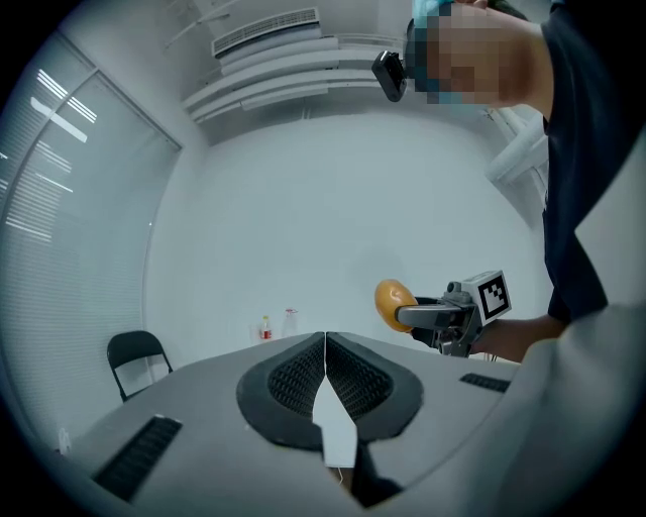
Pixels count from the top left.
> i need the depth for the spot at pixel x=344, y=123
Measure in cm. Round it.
Its depth is about 112 centimetres.
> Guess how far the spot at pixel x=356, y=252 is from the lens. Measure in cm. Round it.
Roughly 90 centimetres from the viewpoint.
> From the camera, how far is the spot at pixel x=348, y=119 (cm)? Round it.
113 centimetres or so.
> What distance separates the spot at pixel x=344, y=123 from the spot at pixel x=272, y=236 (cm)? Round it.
~123 centimetres
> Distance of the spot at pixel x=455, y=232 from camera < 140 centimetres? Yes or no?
yes
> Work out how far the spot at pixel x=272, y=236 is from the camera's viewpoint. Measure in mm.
Looks like 990 millimetres.
